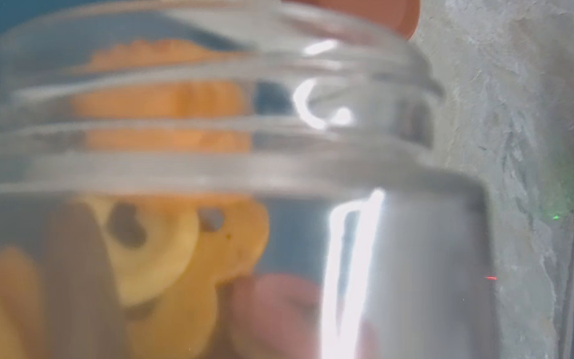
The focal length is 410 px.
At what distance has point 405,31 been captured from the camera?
0.812 feet

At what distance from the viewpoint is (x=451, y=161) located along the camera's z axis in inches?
10.50

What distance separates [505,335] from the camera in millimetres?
262

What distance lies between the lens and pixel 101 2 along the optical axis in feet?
0.496

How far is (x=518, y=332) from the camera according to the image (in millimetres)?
270

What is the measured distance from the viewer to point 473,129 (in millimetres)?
286

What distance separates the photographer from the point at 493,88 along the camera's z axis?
0.309 m

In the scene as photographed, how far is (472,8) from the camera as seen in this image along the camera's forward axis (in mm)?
317

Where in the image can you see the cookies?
[163, 117]
